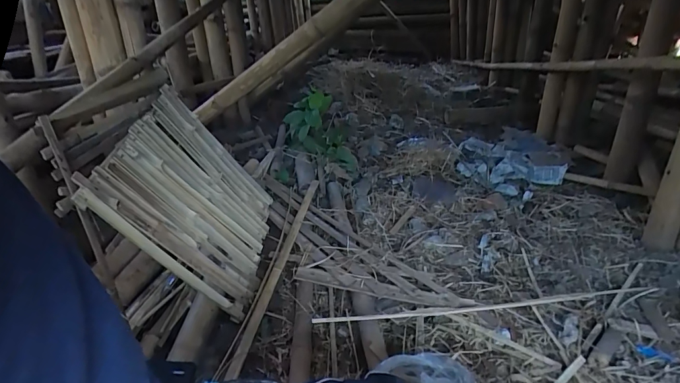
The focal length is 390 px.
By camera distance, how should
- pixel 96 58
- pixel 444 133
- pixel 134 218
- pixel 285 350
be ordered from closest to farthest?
pixel 134 218 < pixel 285 350 < pixel 96 58 < pixel 444 133

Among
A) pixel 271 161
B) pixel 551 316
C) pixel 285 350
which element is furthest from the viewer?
pixel 271 161

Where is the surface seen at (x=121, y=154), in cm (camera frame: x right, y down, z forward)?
(-47.6, -8.0, 84.7)

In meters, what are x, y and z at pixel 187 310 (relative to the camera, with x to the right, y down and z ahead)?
(-0.369, 0.288, 0.945)

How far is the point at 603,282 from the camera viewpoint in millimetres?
1139

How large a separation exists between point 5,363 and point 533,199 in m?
1.704

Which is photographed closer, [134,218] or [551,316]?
[134,218]

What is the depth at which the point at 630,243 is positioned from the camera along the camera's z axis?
1.292 meters

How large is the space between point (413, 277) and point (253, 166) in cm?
73.9

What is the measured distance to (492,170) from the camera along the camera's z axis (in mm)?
1705

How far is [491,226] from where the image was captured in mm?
1397

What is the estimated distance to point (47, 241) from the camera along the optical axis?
22.5 cm

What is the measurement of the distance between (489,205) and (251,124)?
1171 millimetres

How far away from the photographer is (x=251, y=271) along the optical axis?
3.648 feet

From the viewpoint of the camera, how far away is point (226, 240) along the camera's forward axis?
105.1 cm

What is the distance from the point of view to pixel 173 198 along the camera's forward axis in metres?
0.938

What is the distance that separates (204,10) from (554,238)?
170.2 centimetres

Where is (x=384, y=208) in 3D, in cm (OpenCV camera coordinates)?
(16.7, 6.6, 146.2)

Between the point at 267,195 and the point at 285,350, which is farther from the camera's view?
the point at 267,195

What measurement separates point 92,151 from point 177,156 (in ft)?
1.375

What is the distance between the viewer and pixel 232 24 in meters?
1.836

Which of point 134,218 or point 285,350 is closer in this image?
point 134,218

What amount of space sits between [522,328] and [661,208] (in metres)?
0.696
